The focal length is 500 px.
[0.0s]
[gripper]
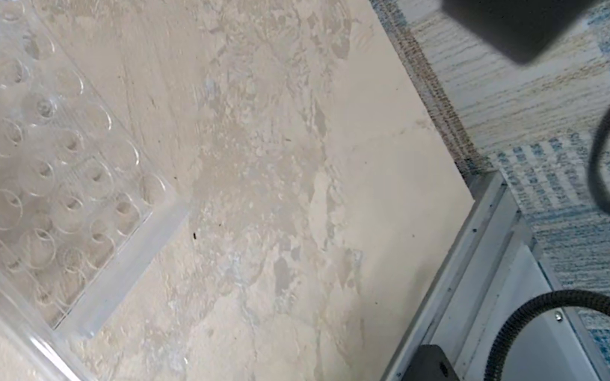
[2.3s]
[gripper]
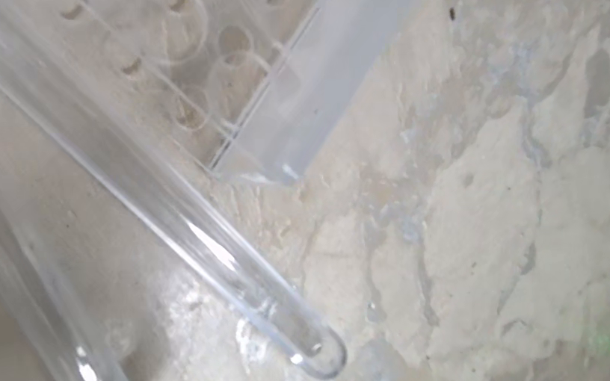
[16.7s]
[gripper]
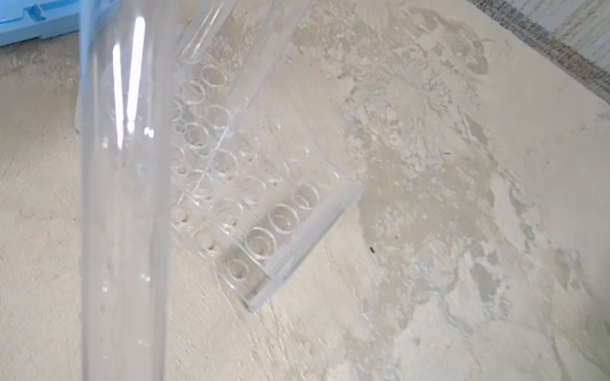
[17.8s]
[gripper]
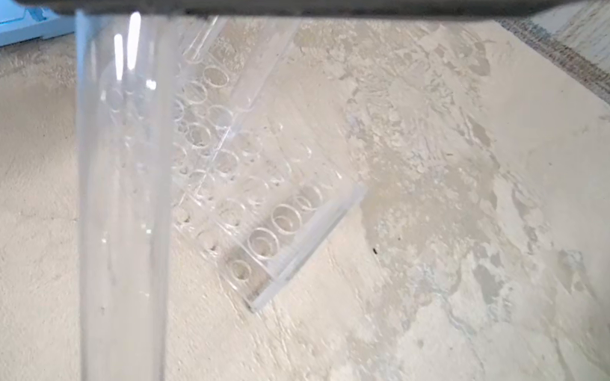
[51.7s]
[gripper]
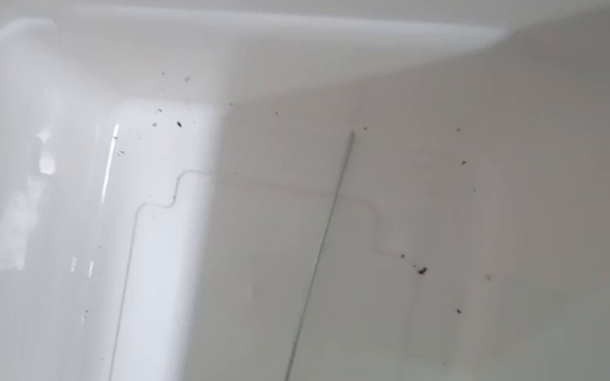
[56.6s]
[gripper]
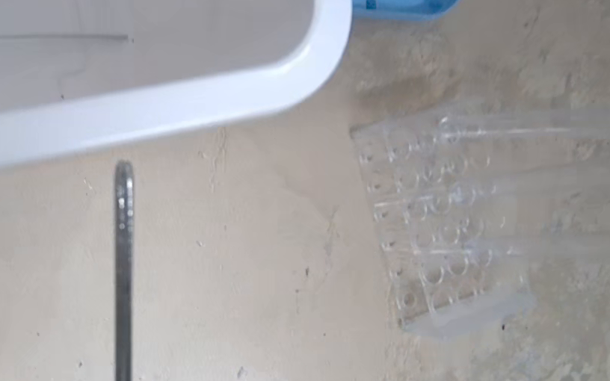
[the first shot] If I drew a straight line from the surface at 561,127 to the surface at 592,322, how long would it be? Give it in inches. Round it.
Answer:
About 8 inches.
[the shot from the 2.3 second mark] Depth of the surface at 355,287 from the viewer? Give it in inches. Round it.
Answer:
About 6 inches.
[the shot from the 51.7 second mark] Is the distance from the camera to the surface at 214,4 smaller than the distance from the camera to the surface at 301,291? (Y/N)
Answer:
Y.
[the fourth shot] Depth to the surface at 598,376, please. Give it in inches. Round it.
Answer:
About 13 inches.
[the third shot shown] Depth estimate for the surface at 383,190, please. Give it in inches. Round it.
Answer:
About 13 inches.
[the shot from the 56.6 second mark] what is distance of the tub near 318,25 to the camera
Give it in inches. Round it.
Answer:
About 6 inches.
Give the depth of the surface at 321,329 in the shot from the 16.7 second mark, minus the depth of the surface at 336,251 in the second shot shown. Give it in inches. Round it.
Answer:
4 inches.
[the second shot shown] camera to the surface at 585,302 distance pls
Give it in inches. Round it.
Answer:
About 9 inches.
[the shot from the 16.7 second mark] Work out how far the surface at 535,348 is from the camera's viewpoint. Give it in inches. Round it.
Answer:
About 13 inches.
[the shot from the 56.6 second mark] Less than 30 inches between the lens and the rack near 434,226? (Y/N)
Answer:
Y.
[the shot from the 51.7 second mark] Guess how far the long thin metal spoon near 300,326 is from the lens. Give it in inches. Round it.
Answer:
About 10 inches.
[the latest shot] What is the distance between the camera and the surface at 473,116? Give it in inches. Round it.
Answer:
About 17 inches.
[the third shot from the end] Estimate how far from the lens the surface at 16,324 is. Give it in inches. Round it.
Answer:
About 7 inches.
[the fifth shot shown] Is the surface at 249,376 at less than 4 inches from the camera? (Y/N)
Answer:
N.
